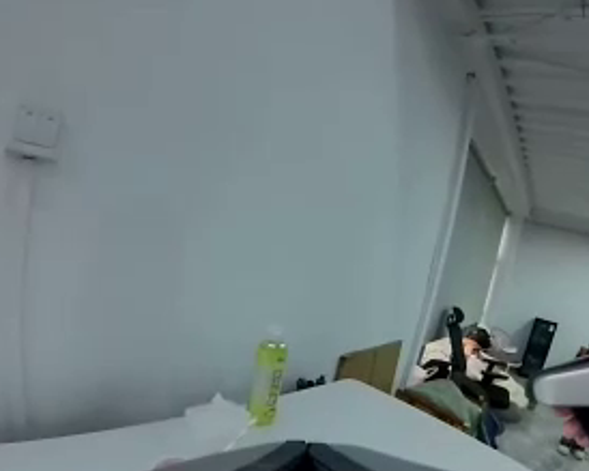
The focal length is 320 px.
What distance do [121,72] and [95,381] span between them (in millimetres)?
573

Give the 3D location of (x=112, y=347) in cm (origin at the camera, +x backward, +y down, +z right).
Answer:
(-55.9, 20.7, -35.6)

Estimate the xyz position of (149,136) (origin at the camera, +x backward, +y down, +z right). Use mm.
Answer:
(-576, -188, -266)

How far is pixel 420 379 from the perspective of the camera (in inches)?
87.60

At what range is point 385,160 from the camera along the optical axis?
1218 mm

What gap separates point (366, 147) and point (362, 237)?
32.1 centimetres

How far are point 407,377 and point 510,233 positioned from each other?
4198 millimetres

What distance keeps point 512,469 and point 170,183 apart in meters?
0.94

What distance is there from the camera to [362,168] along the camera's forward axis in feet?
3.63

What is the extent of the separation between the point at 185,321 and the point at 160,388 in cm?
16.4

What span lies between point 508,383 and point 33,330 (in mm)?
3873

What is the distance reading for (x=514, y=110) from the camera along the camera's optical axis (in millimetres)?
2425

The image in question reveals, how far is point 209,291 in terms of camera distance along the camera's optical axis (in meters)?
0.72

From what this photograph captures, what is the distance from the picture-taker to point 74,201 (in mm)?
493

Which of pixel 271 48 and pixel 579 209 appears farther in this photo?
pixel 579 209

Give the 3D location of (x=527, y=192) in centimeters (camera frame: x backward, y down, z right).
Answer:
(-407.6, -72.2, 330.3)

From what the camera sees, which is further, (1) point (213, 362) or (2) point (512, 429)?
(2) point (512, 429)

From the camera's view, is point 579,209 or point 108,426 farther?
point 579,209

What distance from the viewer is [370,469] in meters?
0.07

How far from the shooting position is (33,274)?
451 mm

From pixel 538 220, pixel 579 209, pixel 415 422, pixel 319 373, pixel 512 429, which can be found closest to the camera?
pixel 415 422

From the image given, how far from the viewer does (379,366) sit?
1452mm

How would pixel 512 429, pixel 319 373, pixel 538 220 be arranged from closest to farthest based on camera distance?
pixel 319 373 → pixel 512 429 → pixel 538 220
